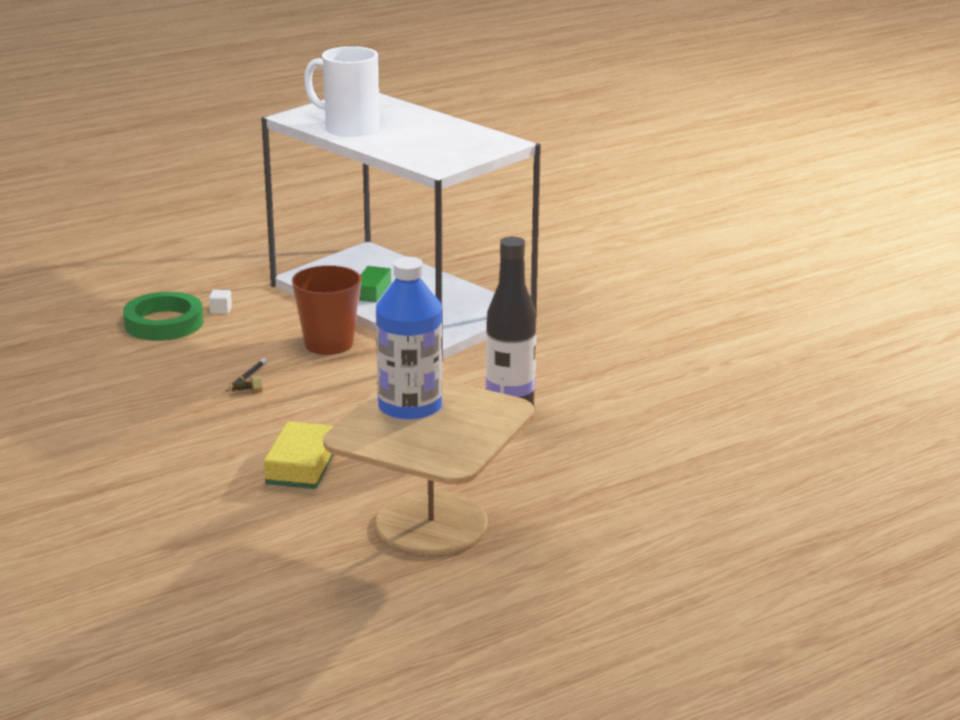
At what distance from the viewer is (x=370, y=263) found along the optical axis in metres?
2.39

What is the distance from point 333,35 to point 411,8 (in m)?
0.27

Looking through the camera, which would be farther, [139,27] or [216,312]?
[139,27]

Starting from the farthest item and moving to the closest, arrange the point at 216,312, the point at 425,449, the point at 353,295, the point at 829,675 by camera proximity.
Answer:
1. the point at 216,312
2. the point at 353,295
3. the point at 425,449
4. the point at 829,675

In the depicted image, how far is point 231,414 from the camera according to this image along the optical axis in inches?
79.11

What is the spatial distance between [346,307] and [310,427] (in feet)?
0.83

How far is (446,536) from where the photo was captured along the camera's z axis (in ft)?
5.76

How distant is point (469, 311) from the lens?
224.3cm

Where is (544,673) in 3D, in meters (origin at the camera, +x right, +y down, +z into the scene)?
(0.062, 0.299, 1.561)

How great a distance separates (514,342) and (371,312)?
0.36 m

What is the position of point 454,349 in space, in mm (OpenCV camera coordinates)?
(-34, -14, 2157)

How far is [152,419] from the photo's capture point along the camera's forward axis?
2.00 metres

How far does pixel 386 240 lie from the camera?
2.50 m

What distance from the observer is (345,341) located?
7.064ft

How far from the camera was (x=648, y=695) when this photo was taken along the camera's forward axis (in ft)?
5.03

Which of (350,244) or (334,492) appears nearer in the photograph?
(334,492)

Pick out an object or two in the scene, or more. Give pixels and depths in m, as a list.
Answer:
- bolt [247,385]: 2.053 m
- cup [327,307]: 2.111 m

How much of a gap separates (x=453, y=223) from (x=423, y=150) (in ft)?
1.46
